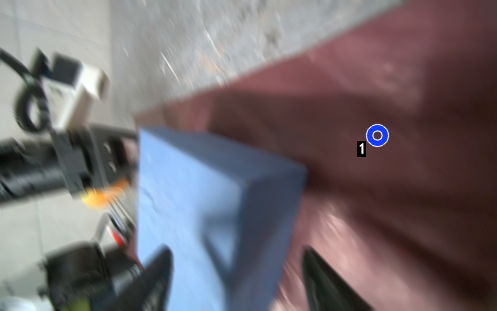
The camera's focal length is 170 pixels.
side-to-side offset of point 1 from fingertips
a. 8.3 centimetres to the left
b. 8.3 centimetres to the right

b

